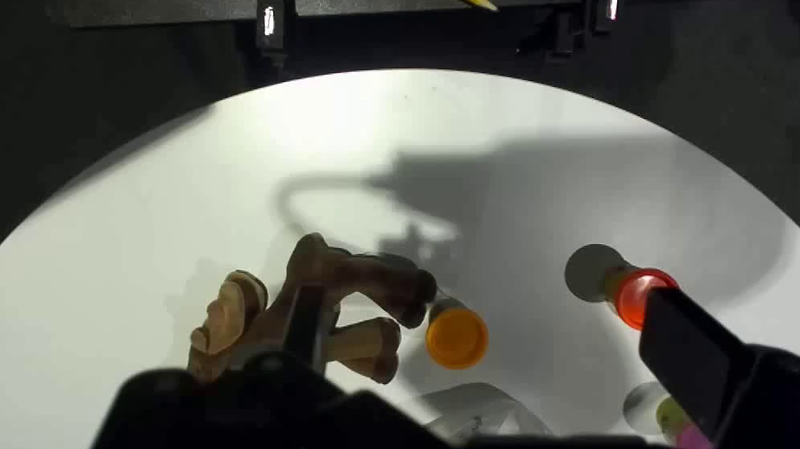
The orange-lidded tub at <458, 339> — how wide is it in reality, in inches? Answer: ~2 in
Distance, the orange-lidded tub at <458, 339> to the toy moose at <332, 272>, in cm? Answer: ~11 cm
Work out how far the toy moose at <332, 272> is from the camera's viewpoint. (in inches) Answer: ~19 in
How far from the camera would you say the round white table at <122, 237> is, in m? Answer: ~0.52 m
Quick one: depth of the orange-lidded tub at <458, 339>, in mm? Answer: ~472 mm
